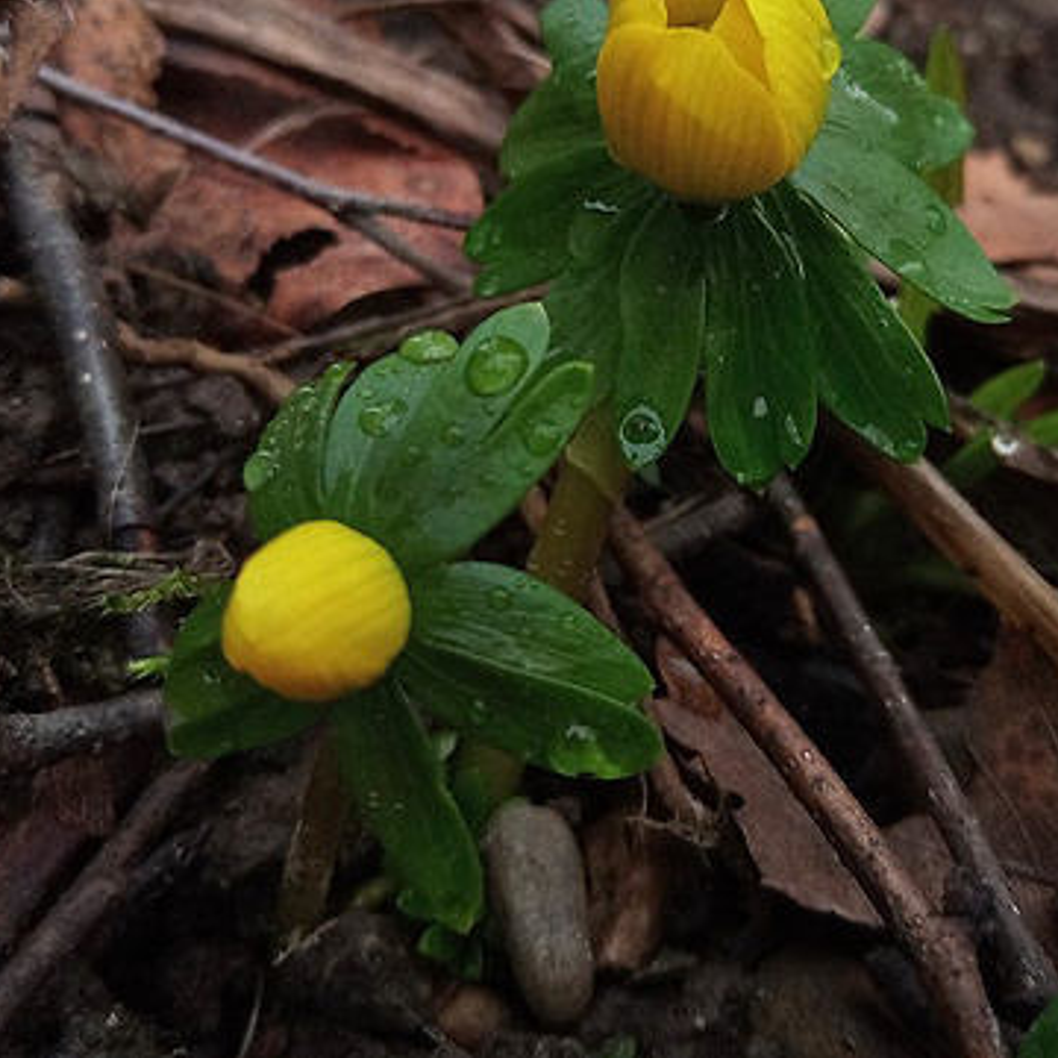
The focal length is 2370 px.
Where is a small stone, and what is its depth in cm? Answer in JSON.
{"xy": [542, 909], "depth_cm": 21.0}
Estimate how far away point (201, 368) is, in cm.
23.5
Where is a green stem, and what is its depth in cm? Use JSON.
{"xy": [559, 571], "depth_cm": 21.0}
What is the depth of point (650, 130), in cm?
19.0
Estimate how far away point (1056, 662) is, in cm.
22.8
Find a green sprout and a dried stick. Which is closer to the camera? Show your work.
Green sprout: pixel (412, 603), depth: about 18.7 cm
Dried stick: pixel (921, 762), depth: about 21.6 cm
Depths: 18.7 < 21.6
Closer: green sprout
